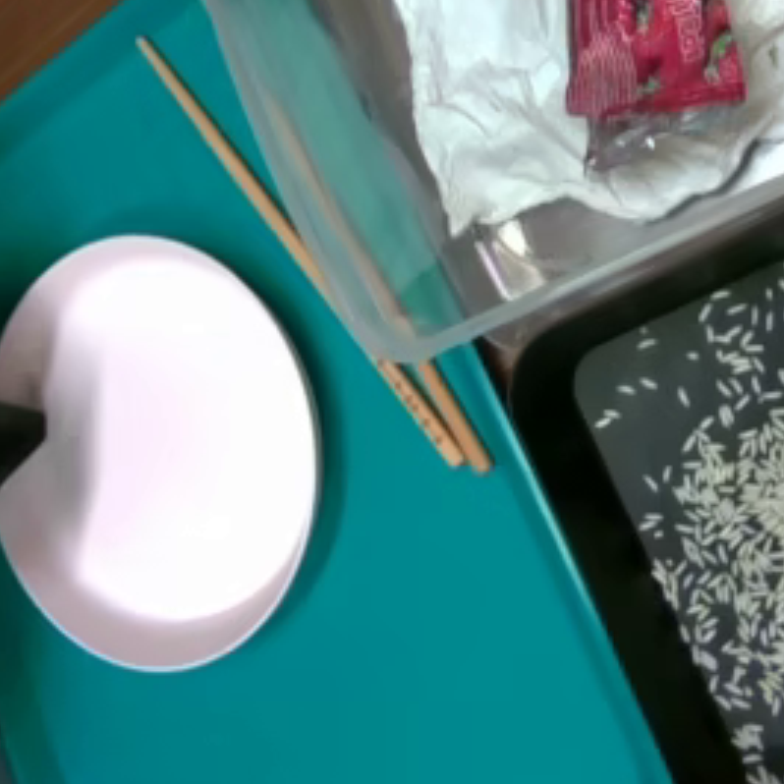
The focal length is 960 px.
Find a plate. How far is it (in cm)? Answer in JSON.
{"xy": [154, 511], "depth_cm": 43.1}
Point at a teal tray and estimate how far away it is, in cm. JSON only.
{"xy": [422, 697], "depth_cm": 37.2}
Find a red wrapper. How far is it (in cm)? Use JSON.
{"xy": [649, 22], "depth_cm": 29.0}
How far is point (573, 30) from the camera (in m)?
0.31
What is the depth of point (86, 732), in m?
0.45
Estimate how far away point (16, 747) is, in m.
0.46
